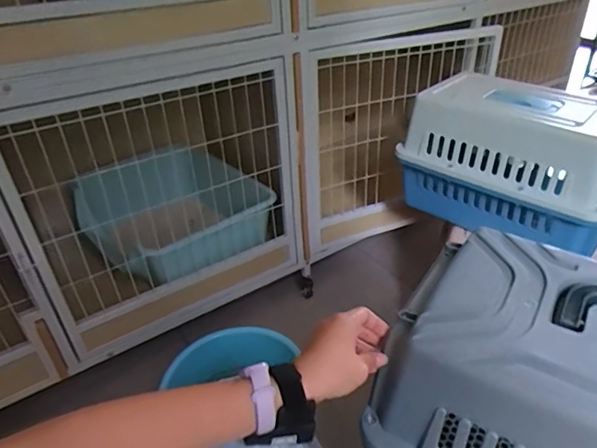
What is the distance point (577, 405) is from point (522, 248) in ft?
0.715

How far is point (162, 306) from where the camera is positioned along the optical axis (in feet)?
3.623

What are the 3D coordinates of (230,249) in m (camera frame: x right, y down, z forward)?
(-0.159, 0.061, 1.166)

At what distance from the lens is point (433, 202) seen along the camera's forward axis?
1125mm

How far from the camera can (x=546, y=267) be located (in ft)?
1.775

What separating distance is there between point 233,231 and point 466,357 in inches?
30.41

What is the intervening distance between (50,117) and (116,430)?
569mm

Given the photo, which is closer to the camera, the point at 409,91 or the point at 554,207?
the point at 554,207

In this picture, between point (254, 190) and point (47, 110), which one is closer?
point (47, 110)

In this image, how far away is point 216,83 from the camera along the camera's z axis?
0.926m

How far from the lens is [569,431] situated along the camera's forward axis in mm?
405

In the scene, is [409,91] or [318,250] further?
[318,250]

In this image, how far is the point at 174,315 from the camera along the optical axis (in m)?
1.132

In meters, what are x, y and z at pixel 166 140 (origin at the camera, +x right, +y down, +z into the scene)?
(-0.276, -0.177, 1.038)

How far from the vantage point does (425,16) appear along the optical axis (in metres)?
1.156

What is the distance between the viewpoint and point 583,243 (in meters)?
0.893

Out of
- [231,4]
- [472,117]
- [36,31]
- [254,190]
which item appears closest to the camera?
[36,31]

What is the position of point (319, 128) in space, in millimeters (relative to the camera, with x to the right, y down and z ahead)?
(52, -228, 1139)

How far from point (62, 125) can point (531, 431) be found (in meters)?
0.785

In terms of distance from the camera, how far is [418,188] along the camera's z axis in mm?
1128

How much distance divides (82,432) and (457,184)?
2.809 feet

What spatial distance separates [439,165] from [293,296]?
1.699ft

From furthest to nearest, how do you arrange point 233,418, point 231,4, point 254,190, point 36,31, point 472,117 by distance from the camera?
point 254,190 → point 472,117 → point 231,4 → point 36,31 → point 233,418
